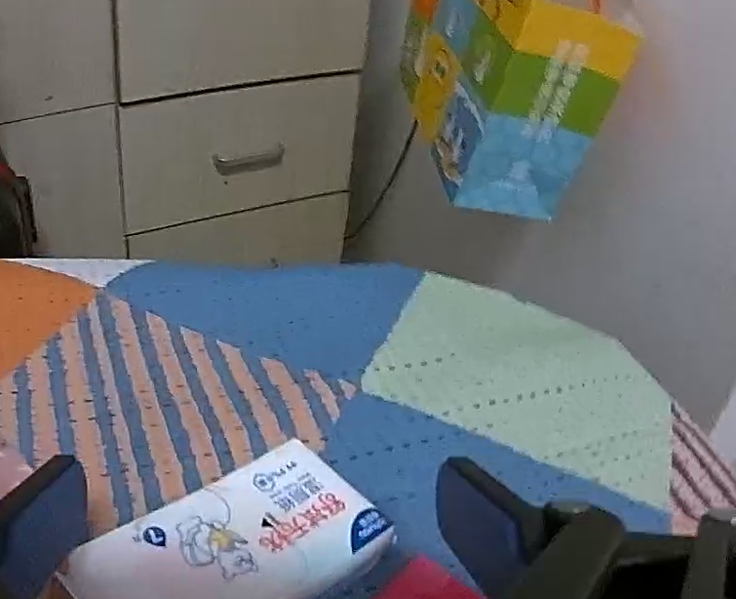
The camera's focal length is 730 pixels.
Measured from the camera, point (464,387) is 28 cm away.
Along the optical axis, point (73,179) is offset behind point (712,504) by 60 cm.
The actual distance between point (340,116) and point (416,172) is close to 14 cm.
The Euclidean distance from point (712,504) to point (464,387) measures 11 cm.
